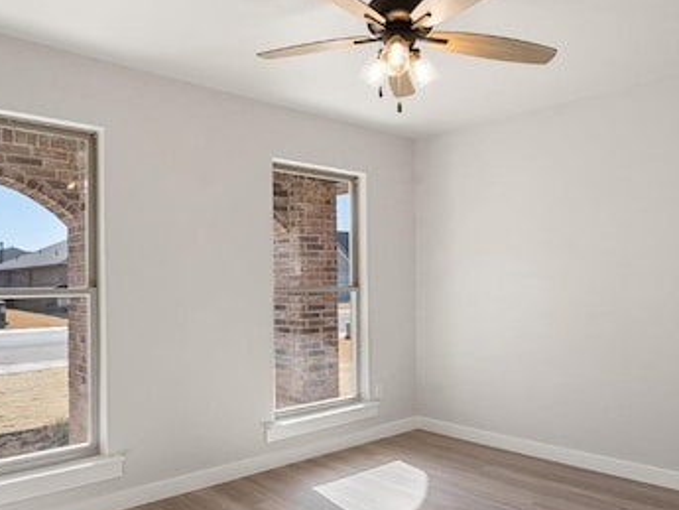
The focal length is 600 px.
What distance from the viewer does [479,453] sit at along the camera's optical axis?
4.30 m

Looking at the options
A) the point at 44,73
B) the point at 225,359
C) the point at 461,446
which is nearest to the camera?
the point at 44,73

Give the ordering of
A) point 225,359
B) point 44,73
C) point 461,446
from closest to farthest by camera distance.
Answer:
point 44,73
point 225,359
point 461,446

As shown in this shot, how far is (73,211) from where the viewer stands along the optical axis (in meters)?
3.38

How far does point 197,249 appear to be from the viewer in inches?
147

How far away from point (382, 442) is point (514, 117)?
2688 millimetres

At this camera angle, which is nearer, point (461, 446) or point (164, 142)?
point (164, 142)

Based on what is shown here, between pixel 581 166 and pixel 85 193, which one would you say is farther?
pixel 581 166

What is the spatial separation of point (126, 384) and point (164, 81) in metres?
1.80

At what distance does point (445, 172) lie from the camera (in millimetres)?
4951

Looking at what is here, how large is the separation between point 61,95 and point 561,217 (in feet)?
10.6

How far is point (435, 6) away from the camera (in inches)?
88.2

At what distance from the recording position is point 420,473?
3870 mm

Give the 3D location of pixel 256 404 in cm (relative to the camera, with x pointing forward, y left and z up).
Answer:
(398, 56, -101)

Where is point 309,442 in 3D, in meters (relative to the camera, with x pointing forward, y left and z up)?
(4.29, 0.21, -1.37)

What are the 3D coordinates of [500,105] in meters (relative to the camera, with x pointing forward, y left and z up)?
(4.22, -1.13, 1.04)

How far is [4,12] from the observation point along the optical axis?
2.83 metres

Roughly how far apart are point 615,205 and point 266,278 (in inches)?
93.2

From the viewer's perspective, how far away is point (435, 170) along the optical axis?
5028 millimetres

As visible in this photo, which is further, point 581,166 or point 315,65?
point 581,166

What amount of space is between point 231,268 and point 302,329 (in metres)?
0.84

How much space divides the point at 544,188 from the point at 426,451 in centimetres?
212

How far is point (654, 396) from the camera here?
3.68m
